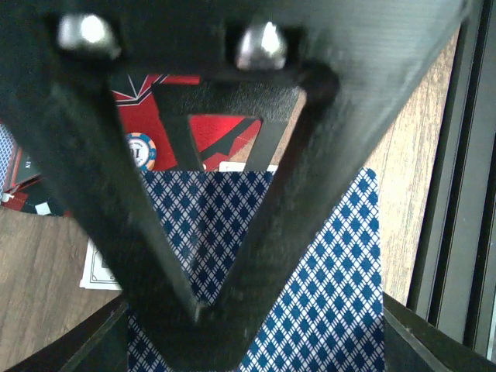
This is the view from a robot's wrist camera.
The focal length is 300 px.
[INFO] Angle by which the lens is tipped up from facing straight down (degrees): 12°
